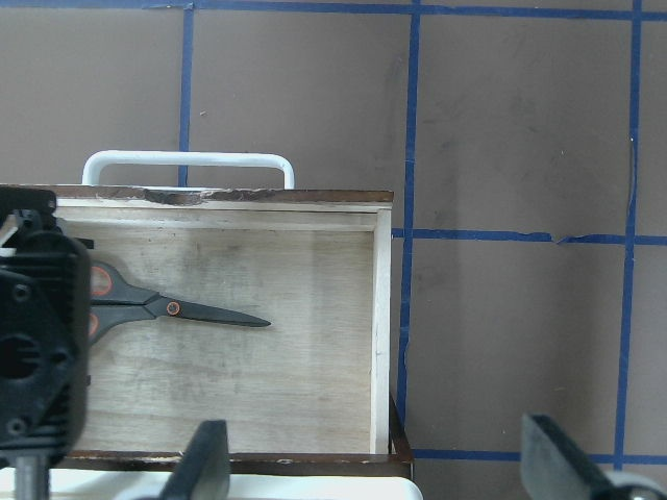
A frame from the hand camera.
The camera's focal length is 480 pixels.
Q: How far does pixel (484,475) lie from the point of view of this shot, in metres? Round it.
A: 0.52m.
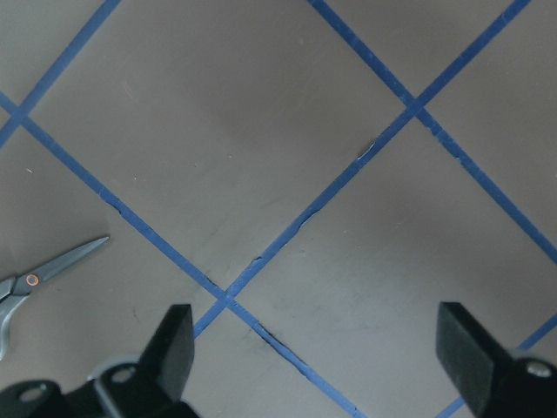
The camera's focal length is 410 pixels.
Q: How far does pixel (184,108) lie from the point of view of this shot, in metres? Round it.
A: 0.34m.
